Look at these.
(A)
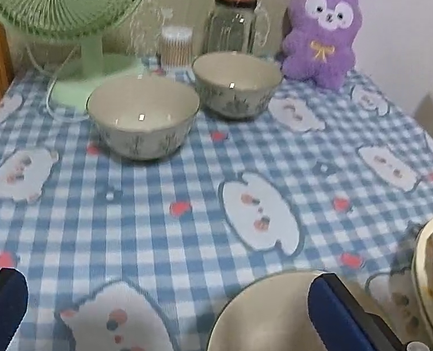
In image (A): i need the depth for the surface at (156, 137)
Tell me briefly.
13.7 inches, roughly.

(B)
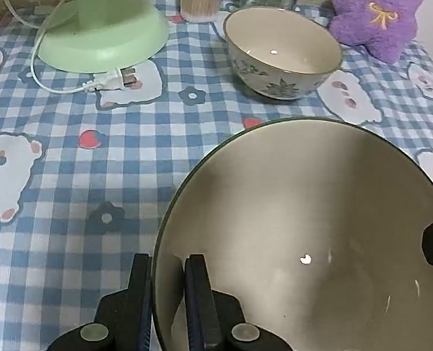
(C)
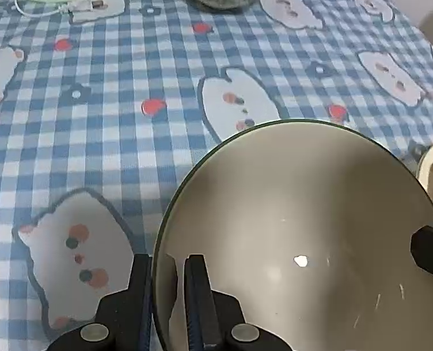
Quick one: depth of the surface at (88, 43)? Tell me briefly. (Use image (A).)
18.9 inches or so.

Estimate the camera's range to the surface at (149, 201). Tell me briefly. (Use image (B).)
Around 11.2 inches.

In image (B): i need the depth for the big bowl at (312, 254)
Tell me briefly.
It's about 6.4 inches away.

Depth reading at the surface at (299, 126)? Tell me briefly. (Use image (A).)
Approximately 19.7 inches.

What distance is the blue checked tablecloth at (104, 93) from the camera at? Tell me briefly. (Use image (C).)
The blue checked tablecloth at (104, 93) sits about 12.3 inches away.

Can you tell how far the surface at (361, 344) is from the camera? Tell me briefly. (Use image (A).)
The camera is 3.0 inches from the surface at (361, 344).

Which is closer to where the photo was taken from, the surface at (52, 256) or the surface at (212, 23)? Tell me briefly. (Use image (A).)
The nearer one is the surface at (52, 256).

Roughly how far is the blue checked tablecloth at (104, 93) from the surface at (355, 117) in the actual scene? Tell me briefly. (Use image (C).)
Around 9.9 inches.

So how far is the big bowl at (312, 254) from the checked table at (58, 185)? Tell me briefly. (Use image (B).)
Around 8.5 inches.

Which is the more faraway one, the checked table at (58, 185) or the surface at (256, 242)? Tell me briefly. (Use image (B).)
The checked table at (58, 185) is farther.

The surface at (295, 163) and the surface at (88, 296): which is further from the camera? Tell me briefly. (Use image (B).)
The surface at (88, 296), by depth.

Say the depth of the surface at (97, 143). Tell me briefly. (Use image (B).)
It's 12.2 inches away.

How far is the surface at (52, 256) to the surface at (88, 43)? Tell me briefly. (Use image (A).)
approx 13.3 inches

